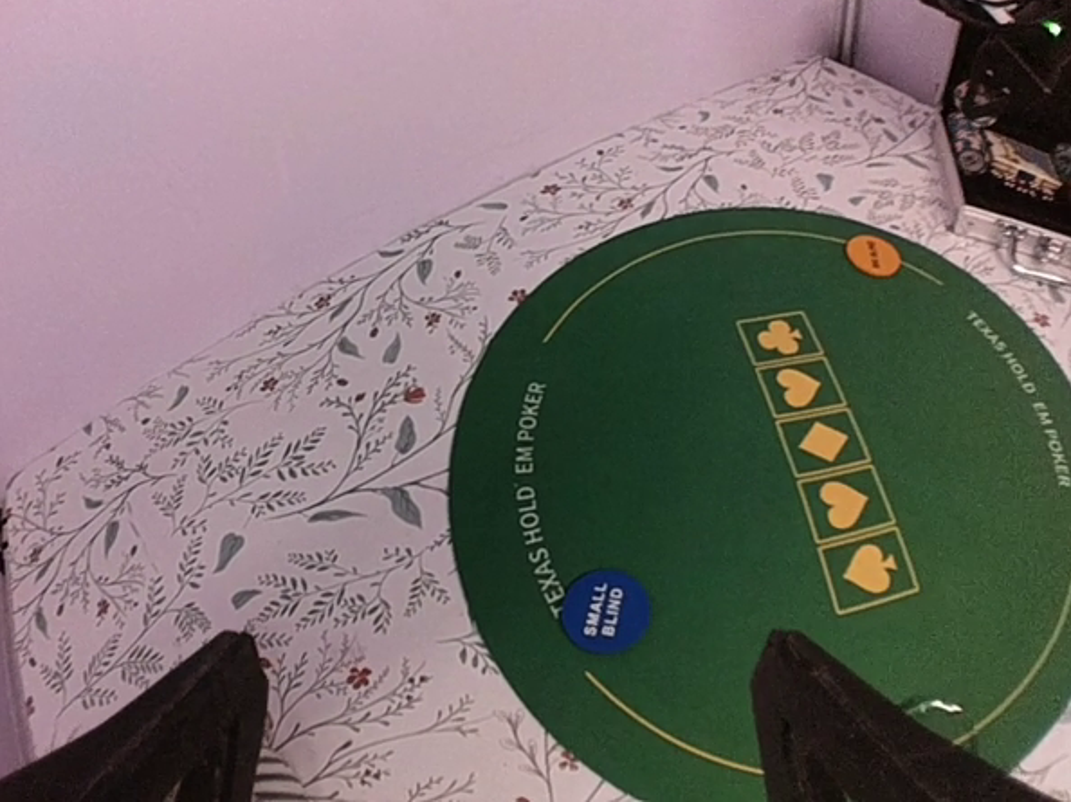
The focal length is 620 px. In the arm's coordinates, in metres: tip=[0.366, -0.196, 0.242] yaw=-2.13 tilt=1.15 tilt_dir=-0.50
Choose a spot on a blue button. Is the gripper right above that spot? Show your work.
Blue button: pixel (606, 613)
Spot straight below the gripper: (571, 755)
Gap right in the picture ≈ 0.023 m
Gap up in the picture ≈ 0.077 m
Picture right, in the arm's axes = (cos(yaw), sin(yaw)) = (cos(-2.13), sin(-2.13)) = (-0.531, -0.848)
Picture up, in the arm's axes = (-sin(yaw), cos(yaw)) = (0.848, -0.531)
Move = gap right × picture right + gap up × picture up = 0.023 × (-0.531, -0.848) + 0.077 × (0.848, -0.531) = (0.053, -0.060) m
Target = tip + move = (0.366, -0.196) + (0.053, -0.060) = (0.419, -0.256) m
Distance to move = √(0.053² + (-0.060)²) = 0.080 m
Lined up (within 0.02 m)? 0.080 ≥ 0.02, so no
